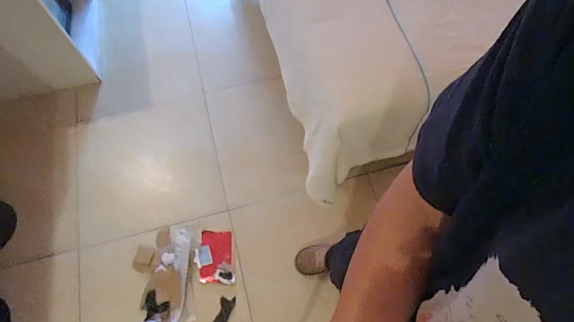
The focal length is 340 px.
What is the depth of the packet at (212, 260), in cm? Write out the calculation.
Edges: (214, 230), (214, 283)
Actual size ≈ 19.8 cm
Size in the image = 283 − 230 = 53 px
Distance from the camera = focal length × actual size / size in the image = 340 × 19.8 / 53 = 127.0 cm
